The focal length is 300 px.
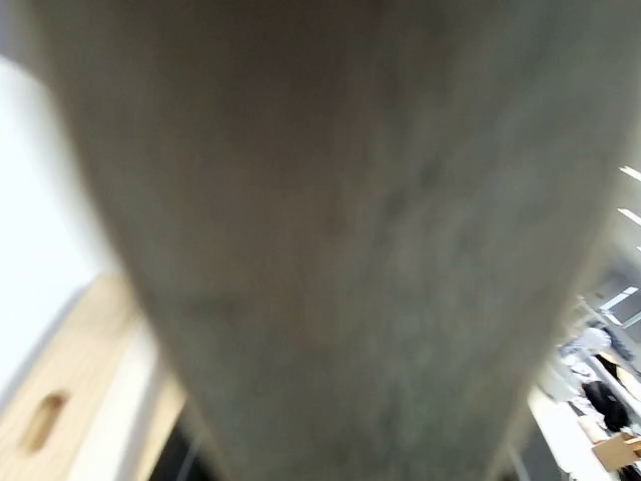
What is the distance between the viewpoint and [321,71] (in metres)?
0.040

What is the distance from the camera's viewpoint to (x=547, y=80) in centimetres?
4.2

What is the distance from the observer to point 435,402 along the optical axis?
54mm

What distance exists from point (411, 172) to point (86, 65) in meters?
0.050

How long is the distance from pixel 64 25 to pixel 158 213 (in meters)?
0.037

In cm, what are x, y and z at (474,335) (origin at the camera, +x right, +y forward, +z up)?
(2.4, 5.1, -1.3)

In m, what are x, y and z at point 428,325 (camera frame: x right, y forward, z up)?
(0.016, 0.050, -0.011)

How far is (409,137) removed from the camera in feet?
0.139

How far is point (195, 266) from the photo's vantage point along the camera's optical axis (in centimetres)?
4.7

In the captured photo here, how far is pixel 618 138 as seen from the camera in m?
0.044

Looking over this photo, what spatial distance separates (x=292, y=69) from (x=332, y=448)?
6.2 cm

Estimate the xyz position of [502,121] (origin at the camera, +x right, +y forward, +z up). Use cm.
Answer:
(2.4, 4.3, 1.9)

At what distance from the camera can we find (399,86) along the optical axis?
41mm

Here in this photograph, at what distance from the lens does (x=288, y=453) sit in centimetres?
5.6

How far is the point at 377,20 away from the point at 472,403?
0.203 ft

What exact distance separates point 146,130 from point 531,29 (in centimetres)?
5.3

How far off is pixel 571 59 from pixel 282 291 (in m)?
0.052

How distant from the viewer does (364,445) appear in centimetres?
5.6
